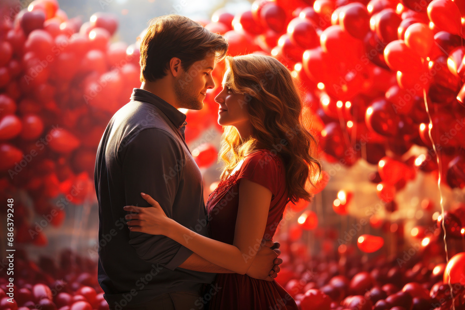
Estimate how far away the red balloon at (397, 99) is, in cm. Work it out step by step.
Endpoints: (390, 87), (410, 111)
True size: about 15.8 cm
Size in the image = sqrt((410 - 390)^2 + (111 - 87)^2) = 31 px
Focal length: about 360 px
Distance = focal length * true size / size in the image = 360 * 15.8 / 31 = 183.5 cm
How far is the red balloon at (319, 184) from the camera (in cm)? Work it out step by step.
Endpoints: (326, 171), (313, 194)
True size: about 15.2 cm
Size in the image = sqrt((326 - 313)^2 + (194 - 171)^2) = 26 px
Distance = focal length * true size / size in the image = 360 * 15.2 / 26 = 210.5 cm
